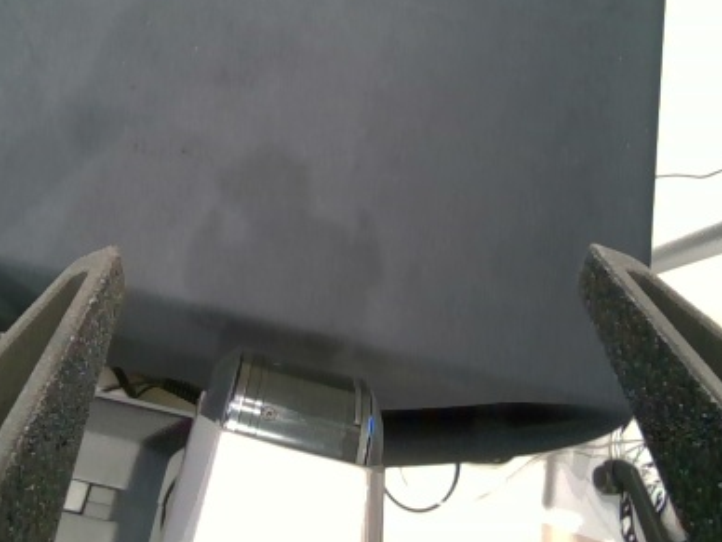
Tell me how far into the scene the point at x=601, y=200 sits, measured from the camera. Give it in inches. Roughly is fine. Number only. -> 19
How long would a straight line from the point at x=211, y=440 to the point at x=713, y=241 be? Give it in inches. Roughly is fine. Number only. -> 37
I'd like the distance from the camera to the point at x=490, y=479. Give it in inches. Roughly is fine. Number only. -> 48
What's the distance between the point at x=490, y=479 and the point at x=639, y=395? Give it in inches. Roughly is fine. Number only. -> 47
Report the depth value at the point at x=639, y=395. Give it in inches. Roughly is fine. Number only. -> 4
